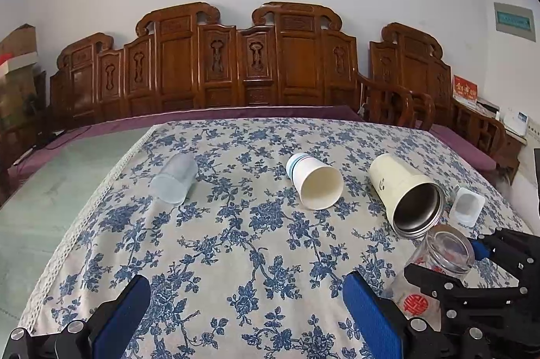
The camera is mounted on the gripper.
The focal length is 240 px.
Input: How far is the white paper cup at column 317, row 183 from me, looking through this camera (centimetres)? A rough figure will do. Format: JSON
Output: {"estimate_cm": 33}
Input: Tell me the actual length of the white paper cup at column 317, row 183. [centimetres] A rough figure will do. Format: JSON
Output: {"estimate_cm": 9}
